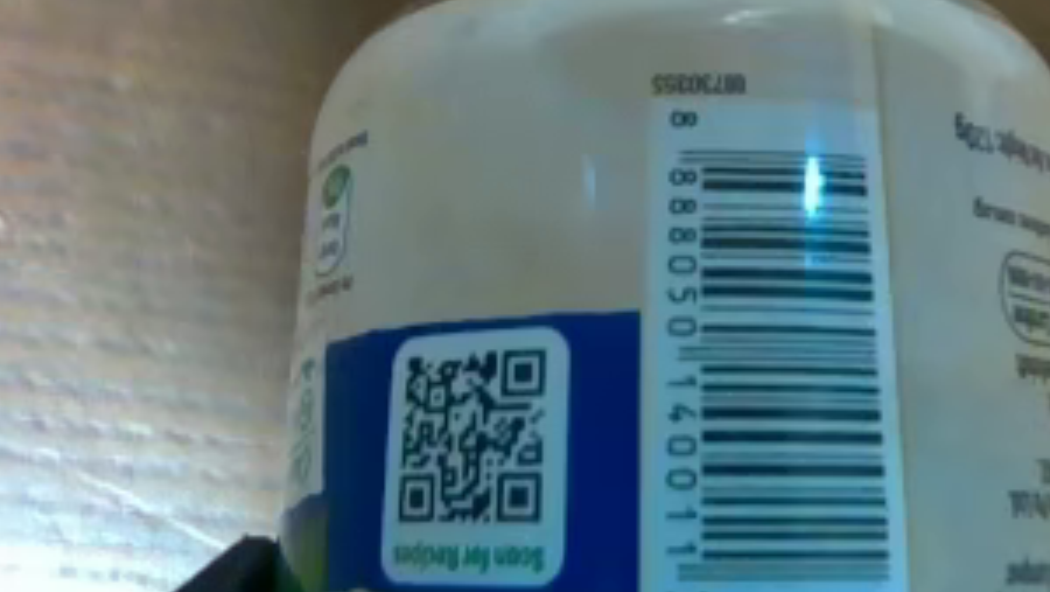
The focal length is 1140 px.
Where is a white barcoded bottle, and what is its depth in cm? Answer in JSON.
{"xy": [705, 516], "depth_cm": 6.6}
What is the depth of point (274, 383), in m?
0.155
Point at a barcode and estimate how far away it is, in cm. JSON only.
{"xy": [775, 397], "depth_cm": 6.8}
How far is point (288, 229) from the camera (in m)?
0.157
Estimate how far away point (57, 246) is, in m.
0.148
